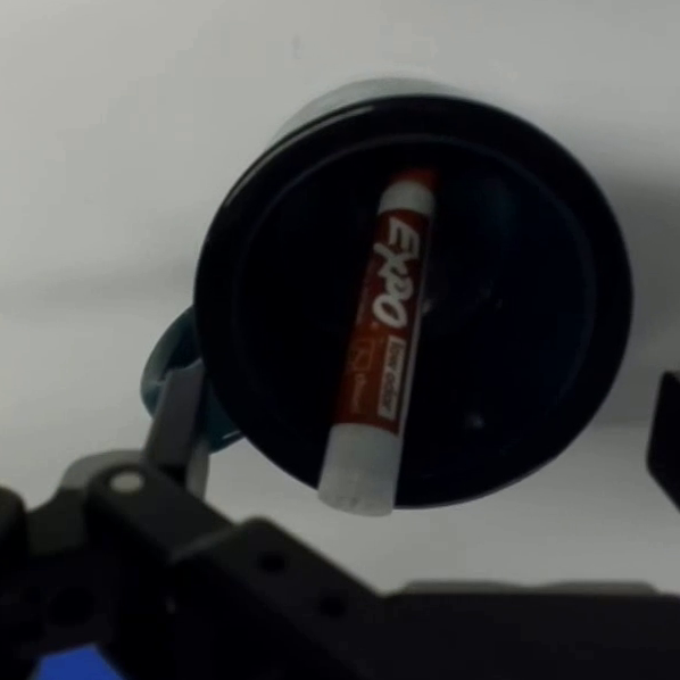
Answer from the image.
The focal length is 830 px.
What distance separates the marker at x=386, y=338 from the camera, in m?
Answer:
0.207
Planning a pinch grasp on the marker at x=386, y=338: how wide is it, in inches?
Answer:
0.6
